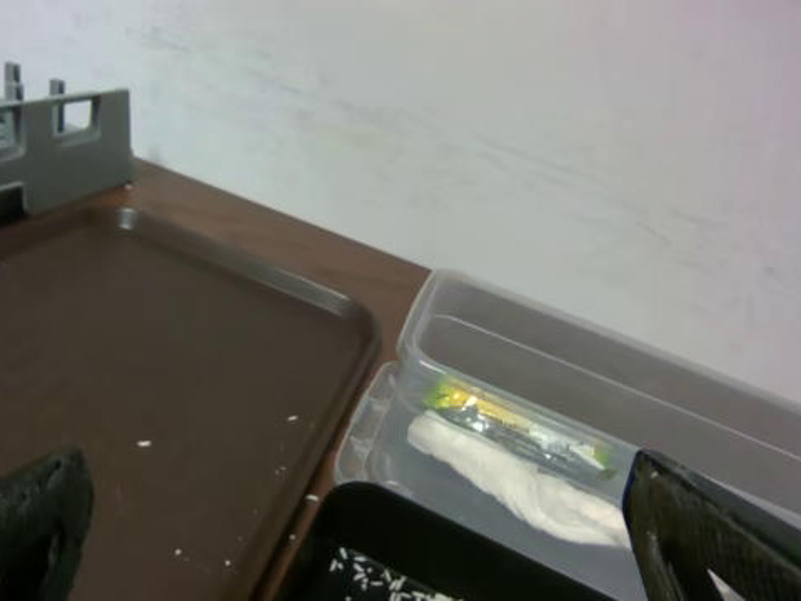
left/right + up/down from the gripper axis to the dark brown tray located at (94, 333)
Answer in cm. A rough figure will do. Left by 18 centimetres, down by 10 centimetres
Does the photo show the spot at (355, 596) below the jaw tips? Yes
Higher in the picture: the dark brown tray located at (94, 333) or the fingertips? The dark brown tray located at (94, 333)
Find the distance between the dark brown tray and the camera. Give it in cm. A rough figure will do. About 37 centimetres
